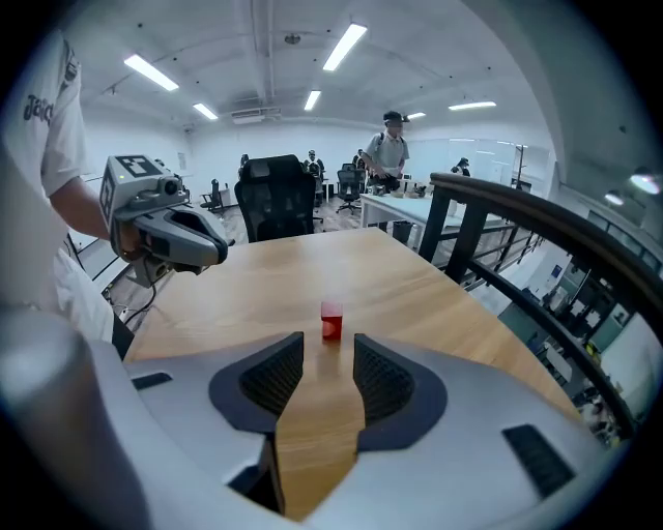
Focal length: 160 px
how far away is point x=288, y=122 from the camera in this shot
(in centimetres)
399.3 centimetres, roughly.
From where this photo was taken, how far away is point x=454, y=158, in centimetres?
The camera is 330.4 centimetres from point x=454, y=158.
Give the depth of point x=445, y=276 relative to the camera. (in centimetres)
Somewhere near 37.3 centimetres.
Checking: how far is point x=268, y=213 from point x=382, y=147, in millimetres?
It comes to 1471 millimetres.
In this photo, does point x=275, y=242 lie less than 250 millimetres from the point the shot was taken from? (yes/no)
no
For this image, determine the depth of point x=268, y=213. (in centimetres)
Estimated at 95.2 centimetres.
